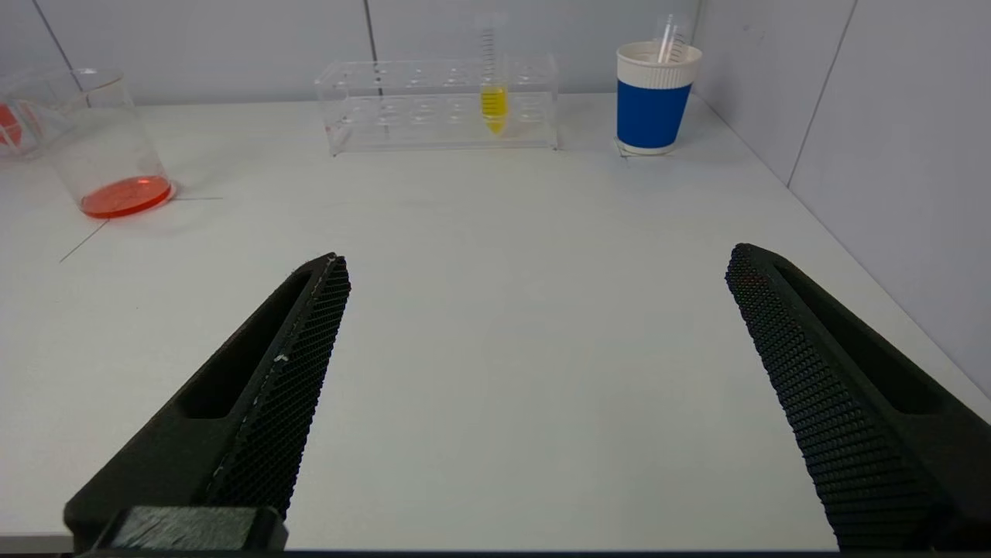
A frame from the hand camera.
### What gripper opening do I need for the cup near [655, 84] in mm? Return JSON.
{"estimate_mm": 63}

